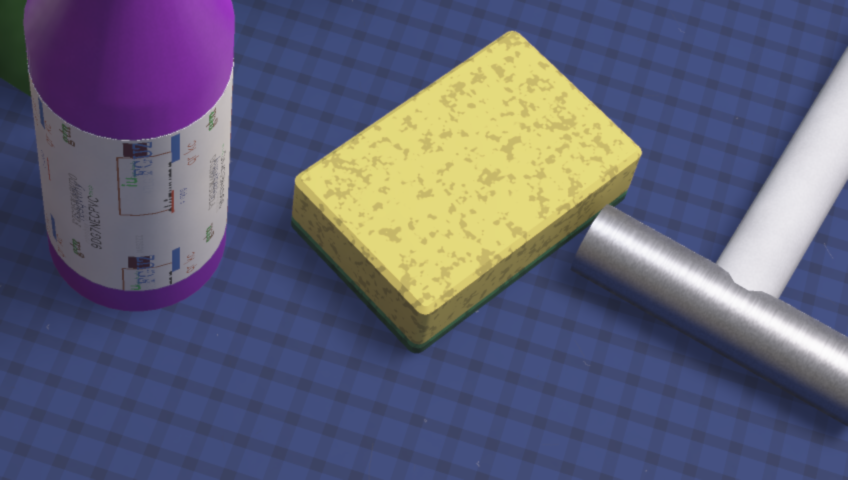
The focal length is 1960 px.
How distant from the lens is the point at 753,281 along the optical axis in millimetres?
675

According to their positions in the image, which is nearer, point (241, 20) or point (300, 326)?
point (300, 326)

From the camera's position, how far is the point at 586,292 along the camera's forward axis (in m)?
0.69

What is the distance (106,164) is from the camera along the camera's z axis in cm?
59.2

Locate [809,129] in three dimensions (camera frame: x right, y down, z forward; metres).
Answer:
(0.140, -0.040, 0.713)

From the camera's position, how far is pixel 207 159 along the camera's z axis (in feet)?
2.00

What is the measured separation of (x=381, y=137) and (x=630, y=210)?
0.325 ft

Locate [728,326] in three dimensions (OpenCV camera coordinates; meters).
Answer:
(0.104, 0.029, 0.668)

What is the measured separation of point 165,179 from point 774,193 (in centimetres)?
22.4

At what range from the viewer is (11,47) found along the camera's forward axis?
2.267ft

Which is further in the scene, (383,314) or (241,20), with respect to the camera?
(241,20)

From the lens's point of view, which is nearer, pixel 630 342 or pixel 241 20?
pixel 630 342

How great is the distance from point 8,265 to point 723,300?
0.806ft

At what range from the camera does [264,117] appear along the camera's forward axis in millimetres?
718

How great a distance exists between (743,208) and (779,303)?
0.06 metres

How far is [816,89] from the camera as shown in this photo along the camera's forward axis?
0.75m

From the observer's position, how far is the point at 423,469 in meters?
0.65

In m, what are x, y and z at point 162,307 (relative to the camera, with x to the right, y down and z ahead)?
(-0.090, 0.023, 0.673)

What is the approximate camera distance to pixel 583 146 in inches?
27.08

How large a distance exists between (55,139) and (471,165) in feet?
0.50

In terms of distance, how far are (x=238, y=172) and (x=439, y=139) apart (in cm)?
7.6
